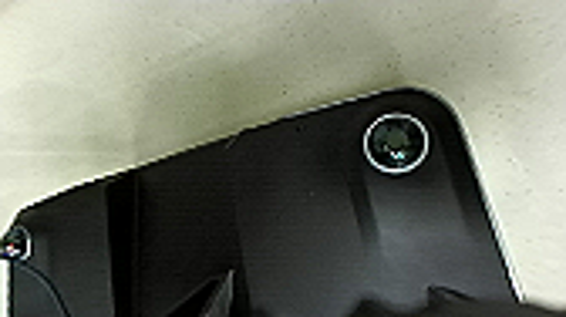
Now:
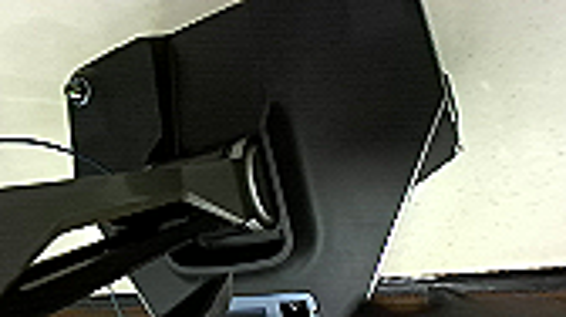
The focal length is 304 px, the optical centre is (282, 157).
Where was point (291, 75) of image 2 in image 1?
[288, 280]
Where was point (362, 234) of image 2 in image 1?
out of view
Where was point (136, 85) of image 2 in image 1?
[86, 246]
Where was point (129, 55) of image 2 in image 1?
[80, 203]
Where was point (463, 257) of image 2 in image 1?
out of view
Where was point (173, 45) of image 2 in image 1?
[139, 183]
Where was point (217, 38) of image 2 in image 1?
[192, 184]
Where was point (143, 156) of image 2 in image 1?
out of view
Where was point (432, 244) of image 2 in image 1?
out of view
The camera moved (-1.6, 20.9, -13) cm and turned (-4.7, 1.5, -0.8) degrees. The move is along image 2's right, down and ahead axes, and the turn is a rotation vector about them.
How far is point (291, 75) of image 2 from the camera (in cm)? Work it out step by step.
Match in image 1: (288, 280)
Lens distortion: small
Without the rotation = (288, 280) rotated by (4.7, -1.5, 0.8) degrees = (278, 252)
Disparity in y = 252 − 75 = 177 px
Pixels from centre = 252 − 157 = 95 px
Depth = (focal length × move down − pixels from centre × move ahead) ÷ disparity = (304 × 20.9 − 95 × (-13)) ÷ 177 = (6353.6 − (-1235)) ÷ 177 = 7588.6 ÷ 177 = 42.9 cm
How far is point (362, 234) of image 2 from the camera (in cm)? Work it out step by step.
Match in image 1: out of view, so can't triangulate
Estimated depth ≈ 38.7 cm
